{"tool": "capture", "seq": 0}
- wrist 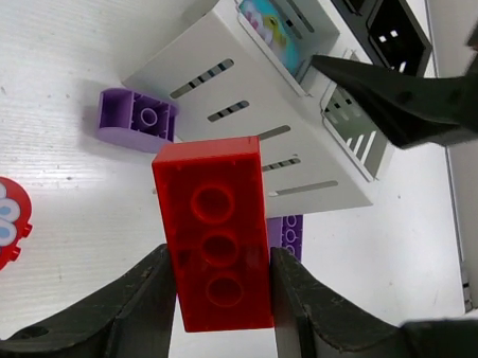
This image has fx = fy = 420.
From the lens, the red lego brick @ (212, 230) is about 5 inches away.
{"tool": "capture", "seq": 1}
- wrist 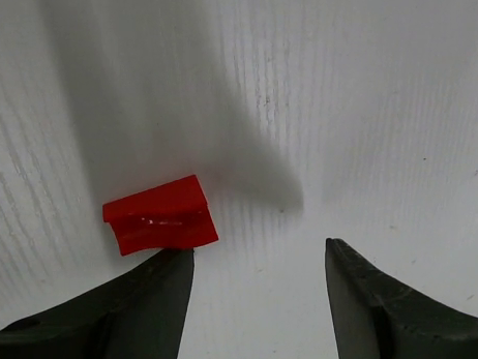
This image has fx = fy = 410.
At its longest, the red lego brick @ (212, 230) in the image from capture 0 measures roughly 3 inches.
